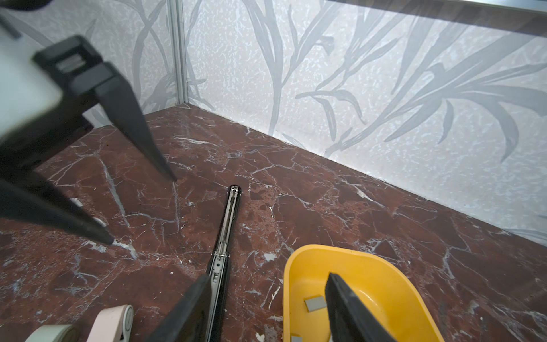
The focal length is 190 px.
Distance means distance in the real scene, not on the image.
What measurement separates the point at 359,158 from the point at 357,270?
38.5cm

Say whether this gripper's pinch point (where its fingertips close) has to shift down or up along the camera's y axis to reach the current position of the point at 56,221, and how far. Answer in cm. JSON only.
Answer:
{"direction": "up", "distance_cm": 2.2}

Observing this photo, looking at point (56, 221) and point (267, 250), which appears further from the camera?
point (267, 250)

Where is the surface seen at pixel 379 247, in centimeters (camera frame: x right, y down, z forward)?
(21.0, 13.2, 36.0)

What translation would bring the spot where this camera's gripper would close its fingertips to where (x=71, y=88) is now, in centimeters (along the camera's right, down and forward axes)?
(-11.5, -9.8, 2.1)

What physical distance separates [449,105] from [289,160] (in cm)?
39.0

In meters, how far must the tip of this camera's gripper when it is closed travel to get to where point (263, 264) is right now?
0.218

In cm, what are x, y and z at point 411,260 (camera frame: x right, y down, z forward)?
(26.3, 14.9, 34.9)

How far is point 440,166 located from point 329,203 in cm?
33.2

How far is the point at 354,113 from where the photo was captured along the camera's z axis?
1.770 ft

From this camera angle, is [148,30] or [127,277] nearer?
[127,277]

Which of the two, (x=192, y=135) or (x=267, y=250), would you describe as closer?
(x=267, y=250)

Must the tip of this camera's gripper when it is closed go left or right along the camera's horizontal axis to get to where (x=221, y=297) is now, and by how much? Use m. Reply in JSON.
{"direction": "left", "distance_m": 0.053}

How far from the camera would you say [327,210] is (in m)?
0.412

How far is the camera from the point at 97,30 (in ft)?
1.605

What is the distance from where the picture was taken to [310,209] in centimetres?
40.5

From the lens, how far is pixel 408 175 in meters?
0.541

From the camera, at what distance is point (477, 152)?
0.457 meters

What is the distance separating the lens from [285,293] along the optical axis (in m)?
0.204

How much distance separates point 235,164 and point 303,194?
0.181 meters

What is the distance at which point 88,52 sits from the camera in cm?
12.1

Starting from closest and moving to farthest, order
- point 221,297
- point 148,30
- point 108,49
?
point 221,297 < point 108,49 < point 148,30

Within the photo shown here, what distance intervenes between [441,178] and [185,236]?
63.2cm

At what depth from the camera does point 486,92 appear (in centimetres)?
41.1

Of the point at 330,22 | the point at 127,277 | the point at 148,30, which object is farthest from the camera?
the point at 148,30

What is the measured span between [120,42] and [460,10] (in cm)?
81.0

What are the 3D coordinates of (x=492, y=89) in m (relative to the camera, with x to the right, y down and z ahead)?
(0.476, -0.164, 0.405)
